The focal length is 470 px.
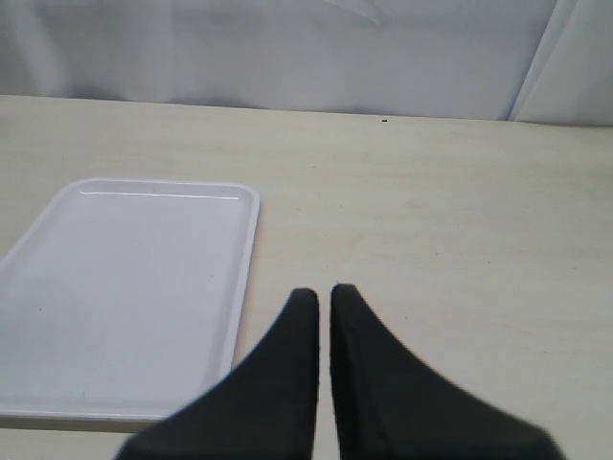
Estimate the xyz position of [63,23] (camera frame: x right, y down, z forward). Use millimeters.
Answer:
(-322, -251, 635)

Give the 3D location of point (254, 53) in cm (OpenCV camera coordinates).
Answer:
(-7.0, -21.5, 64.5)

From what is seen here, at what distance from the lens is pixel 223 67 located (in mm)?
658

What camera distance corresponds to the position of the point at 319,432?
29.8 centimetres

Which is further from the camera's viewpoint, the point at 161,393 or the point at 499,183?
the point at 499,183

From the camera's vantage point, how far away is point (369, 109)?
26.86 inches

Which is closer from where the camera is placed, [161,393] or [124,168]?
[161,393]

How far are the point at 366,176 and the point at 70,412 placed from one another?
1.219ft

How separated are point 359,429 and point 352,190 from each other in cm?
46.1

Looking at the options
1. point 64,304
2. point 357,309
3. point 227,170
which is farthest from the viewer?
point 227,170

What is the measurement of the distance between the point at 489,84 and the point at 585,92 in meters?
0.128

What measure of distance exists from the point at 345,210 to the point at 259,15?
0.301m

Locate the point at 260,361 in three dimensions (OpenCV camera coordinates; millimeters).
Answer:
(-8, 25, 80)

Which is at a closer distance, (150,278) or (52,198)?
(150,278)

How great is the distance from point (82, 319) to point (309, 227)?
0.211m

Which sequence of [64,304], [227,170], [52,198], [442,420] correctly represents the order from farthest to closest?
[227,170], [52,198], [64,304], [442,420]

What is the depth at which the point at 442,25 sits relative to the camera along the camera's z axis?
614 millimetres

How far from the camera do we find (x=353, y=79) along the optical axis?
65.8 cm

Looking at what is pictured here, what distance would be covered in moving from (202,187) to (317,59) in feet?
0.876

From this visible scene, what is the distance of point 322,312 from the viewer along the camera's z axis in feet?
1.210

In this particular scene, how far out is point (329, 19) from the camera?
61.5 centimetres

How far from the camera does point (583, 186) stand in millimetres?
548

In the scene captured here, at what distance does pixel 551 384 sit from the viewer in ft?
1.076
